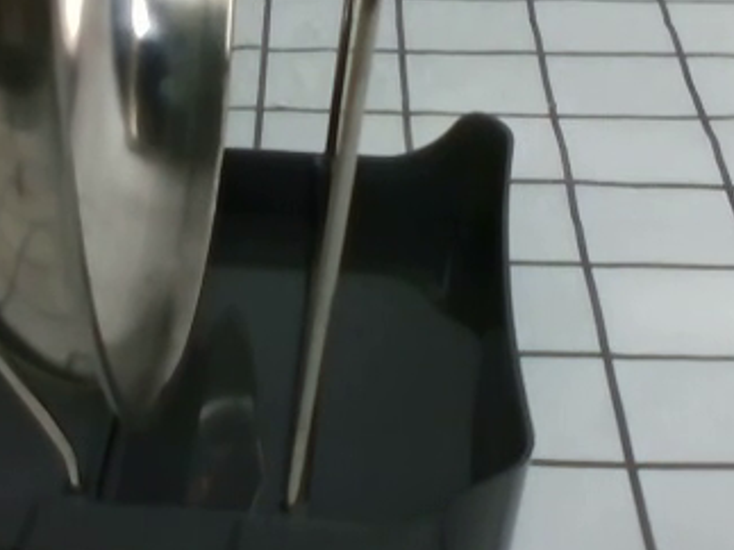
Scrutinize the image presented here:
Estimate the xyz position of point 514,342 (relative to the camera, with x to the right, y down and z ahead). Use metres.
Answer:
(0.041, 0.019, 0.385)

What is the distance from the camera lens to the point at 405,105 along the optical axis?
0.503 meters

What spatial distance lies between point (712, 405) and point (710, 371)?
1.4 cm

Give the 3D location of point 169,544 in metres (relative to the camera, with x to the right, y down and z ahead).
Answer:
(-0.047, 0.065, 0.326)

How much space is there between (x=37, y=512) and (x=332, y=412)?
0.298 feet

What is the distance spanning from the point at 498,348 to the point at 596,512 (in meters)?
0.061

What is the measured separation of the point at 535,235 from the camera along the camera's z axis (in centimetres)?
45.1

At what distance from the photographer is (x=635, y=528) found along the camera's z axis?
0.359 metres

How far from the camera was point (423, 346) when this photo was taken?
40.4 cm

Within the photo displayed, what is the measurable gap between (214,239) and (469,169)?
8.3 centimetres

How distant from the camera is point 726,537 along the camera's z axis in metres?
0.359

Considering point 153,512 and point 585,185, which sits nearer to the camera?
point 153,512

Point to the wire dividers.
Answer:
(346,148)

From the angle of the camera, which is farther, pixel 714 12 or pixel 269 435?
pixel 714 12

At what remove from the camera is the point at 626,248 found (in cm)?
44.7

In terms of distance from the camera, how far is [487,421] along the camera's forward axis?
0.381 m

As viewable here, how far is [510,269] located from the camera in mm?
437
